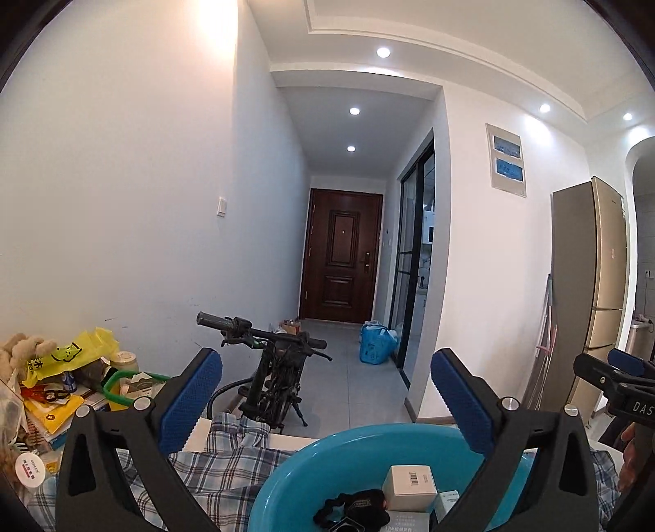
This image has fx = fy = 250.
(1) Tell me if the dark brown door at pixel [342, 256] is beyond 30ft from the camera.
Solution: no
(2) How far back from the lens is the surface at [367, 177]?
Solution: 12.9ft
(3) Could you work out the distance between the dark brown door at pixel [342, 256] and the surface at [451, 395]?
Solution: 13.2ft
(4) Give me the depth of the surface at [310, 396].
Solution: 5.9ft
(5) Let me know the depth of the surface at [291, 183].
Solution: 8.8ft
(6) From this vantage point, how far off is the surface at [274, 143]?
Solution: 6.0ft
